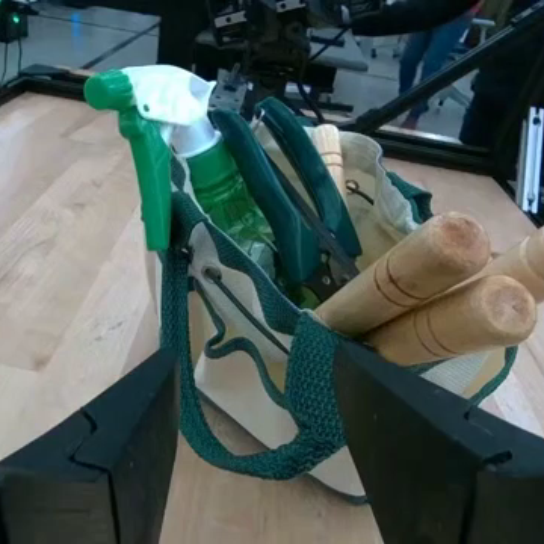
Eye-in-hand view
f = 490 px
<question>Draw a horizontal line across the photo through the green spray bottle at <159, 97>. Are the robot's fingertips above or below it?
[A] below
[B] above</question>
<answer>A</answer>
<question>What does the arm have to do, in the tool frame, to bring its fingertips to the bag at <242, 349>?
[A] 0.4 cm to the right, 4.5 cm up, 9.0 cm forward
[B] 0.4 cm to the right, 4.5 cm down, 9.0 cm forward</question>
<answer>B</answer>
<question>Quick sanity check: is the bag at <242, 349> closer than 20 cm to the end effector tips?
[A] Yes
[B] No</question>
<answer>A</answer>
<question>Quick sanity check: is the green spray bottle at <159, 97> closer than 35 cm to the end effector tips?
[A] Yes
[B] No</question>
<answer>A</answer>
